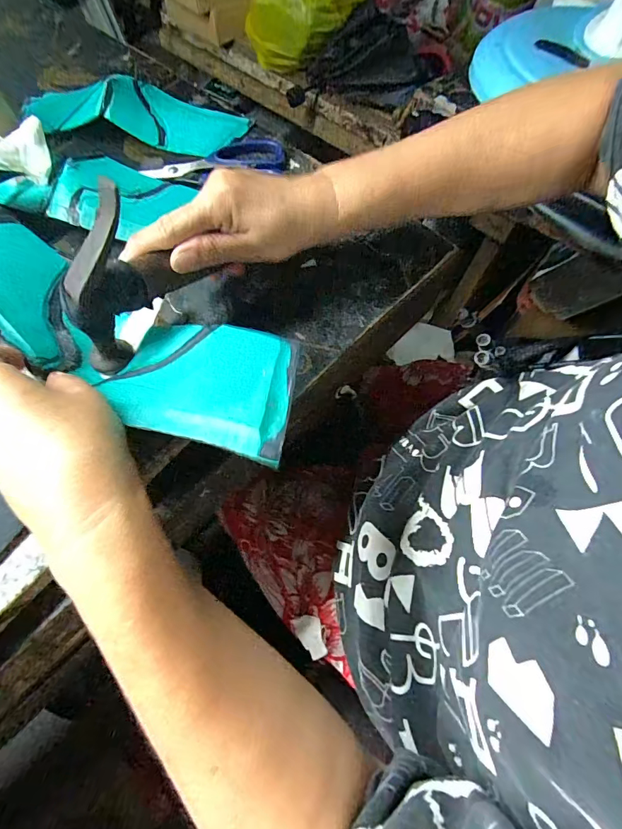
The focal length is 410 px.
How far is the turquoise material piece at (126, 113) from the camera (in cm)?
43.2
